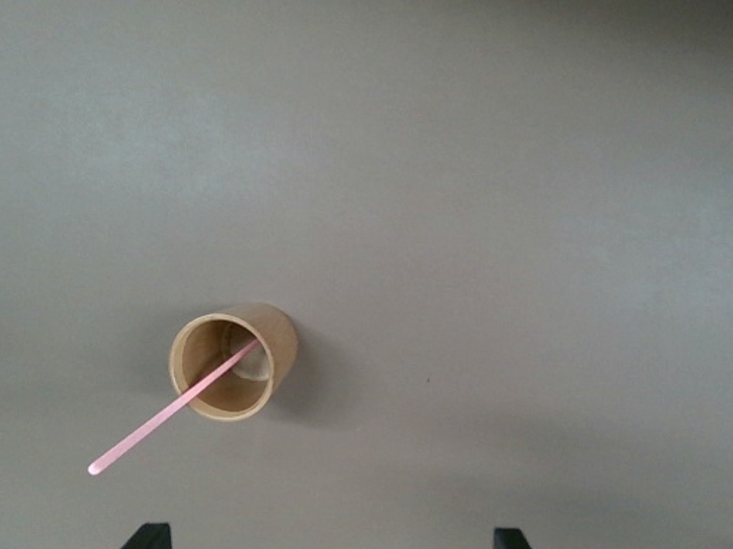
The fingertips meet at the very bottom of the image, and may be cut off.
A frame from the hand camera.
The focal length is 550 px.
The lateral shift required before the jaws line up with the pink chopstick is 14 centimetres to the left.
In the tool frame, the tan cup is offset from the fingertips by 13 centimetres to the left, 3 centimetres up and 32 centimetres forward.
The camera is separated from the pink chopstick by 40 centimetres.
